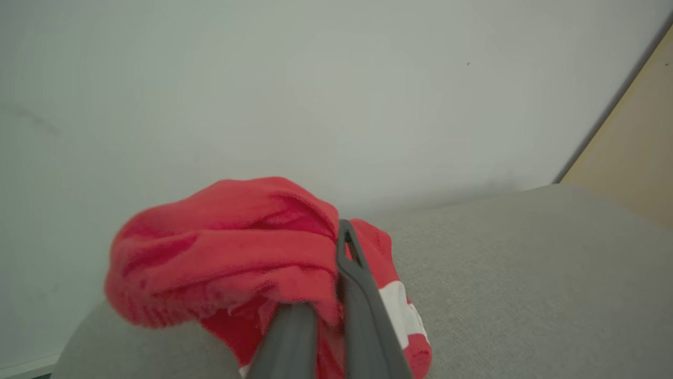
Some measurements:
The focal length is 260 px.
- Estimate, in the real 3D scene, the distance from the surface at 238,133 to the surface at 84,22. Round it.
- About 6 in.
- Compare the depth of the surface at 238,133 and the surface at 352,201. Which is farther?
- The surface at 352,201.
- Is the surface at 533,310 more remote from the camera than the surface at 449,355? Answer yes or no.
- Yes.
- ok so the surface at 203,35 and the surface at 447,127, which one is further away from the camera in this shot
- The surface at 447,127.
